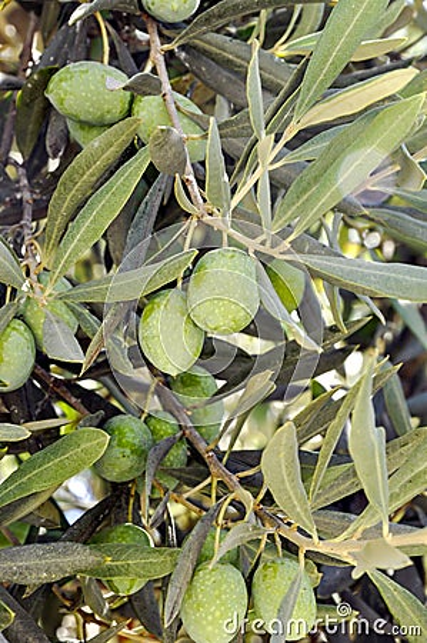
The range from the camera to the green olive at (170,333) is 16 inches.
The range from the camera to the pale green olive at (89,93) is 18 inches.
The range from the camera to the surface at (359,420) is 14 inches.
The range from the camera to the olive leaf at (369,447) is 14 inches.
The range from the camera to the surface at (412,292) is 15 inches.
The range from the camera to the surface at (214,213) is 16 inches.
